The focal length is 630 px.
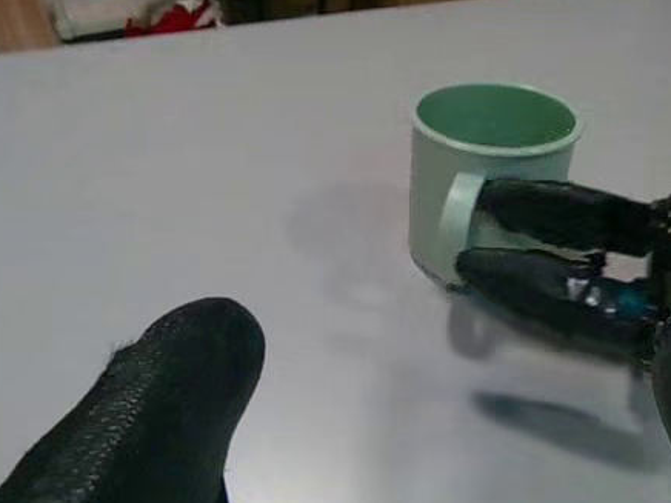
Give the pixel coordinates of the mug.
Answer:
[494,171]

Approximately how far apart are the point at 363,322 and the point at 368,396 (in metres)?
0.045

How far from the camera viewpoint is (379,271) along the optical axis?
328 mm

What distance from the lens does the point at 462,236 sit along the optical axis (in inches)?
10.44

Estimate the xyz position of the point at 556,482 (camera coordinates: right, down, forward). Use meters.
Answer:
(0.083, 0.087, 0.226)

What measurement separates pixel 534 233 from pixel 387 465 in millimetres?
111

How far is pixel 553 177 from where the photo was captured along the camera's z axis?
0.275 meters

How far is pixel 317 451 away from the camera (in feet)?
0.802

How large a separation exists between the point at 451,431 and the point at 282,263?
0.133 metres

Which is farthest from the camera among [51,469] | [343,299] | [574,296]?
[343,299]

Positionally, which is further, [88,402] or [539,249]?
[539,249]

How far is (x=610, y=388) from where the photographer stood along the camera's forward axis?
259 millimetres

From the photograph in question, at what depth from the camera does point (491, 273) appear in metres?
0.237

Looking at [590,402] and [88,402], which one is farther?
[590,402]

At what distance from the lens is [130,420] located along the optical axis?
68mm

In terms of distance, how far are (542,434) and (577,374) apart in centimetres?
3.8

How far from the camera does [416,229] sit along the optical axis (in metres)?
0.313

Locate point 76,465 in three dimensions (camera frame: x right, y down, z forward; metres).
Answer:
(-0.025, 0.021, 0.063)
